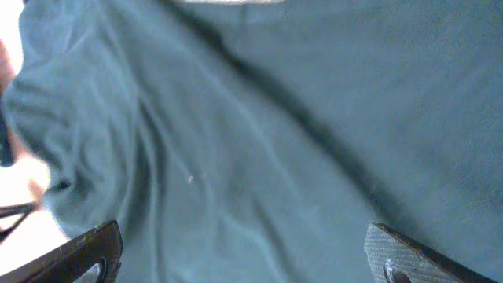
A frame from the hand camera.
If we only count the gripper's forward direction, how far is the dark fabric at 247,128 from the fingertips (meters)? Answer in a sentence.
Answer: Only counting the approach direction, the dark fabric at 247,128 is forward of the fingertip plane by 0.134 meters.
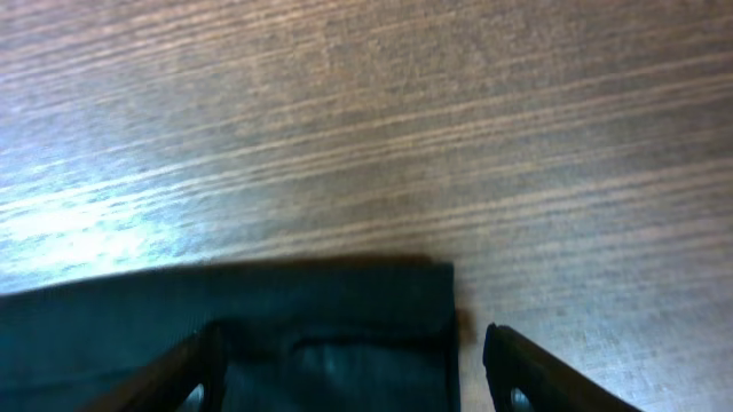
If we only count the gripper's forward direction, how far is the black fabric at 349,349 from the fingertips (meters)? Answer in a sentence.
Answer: Only counting the approach direction, the black fabric at 349,349 is forward of the fingertip plane by 0.008 meters.
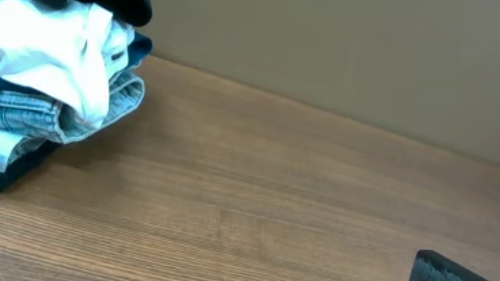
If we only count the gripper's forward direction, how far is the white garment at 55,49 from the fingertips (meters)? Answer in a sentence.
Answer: Only counting the approach direction, the white garment at 55,49 is forward of the fingertip plane by 0.203 meters.
